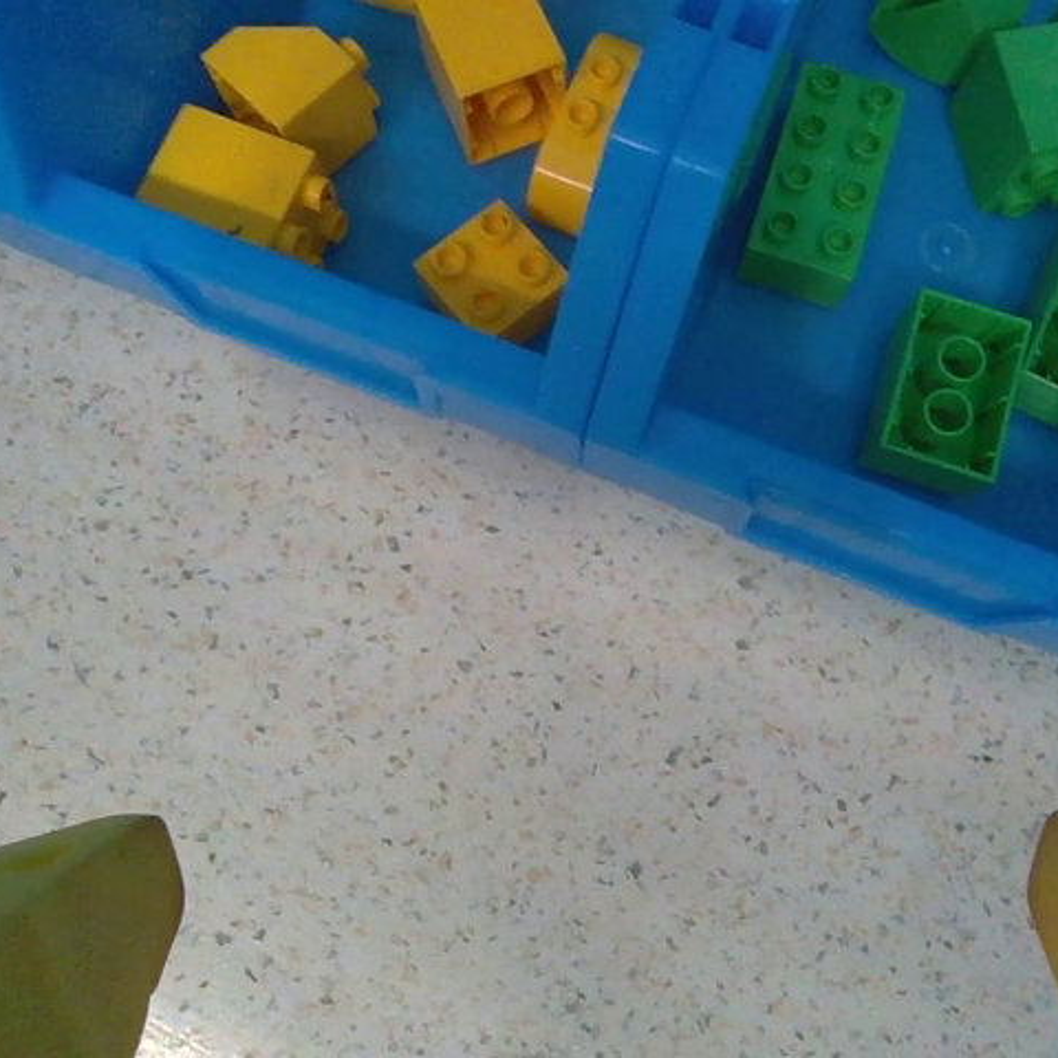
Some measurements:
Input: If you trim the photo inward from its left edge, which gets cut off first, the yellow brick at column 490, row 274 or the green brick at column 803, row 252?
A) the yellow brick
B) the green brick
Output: A)
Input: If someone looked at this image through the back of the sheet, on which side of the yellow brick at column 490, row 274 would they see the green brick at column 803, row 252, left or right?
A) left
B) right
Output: A)
